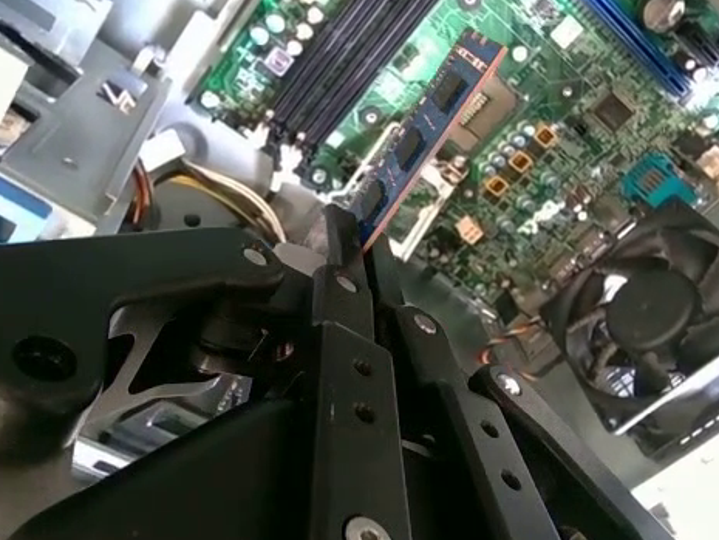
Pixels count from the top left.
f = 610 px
Q1. Checking: how far is the fan at (665, 313) from my camera right now?
A1. 0.287 meters

Q2. Checking: how far is the narrow blue stick at (432, 126) from my camera right now?
A2. 0.145 meters

Q3. Checking: how far is the spot at pixel (167, 310) from my camera right now?
A3. 0.093 meters

Q4. Checking: how far is the spot at pixel (671, 331) from my camera right now?
A4. 0.280 meters

Q5. Checking: how far is the spot at pixel (340, 104) from my camera right now?
A5. 0.316 meters

